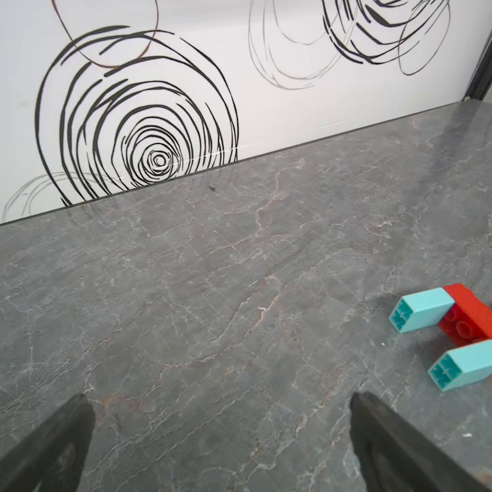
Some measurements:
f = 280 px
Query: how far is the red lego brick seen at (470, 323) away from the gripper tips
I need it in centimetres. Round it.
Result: 23cm.
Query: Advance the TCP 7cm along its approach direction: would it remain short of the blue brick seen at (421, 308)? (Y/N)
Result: Y.
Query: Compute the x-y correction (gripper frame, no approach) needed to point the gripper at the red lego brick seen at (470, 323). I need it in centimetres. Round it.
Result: 20cm to the right and 6cm down.
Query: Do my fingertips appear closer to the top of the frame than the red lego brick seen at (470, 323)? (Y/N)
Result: N.
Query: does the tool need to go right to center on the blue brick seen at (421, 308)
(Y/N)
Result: Y.
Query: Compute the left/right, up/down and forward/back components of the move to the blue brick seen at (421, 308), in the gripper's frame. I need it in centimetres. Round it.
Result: 17cm to the right, 6cm down and 12cm forward.
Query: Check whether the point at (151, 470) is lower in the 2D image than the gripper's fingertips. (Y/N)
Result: Y.
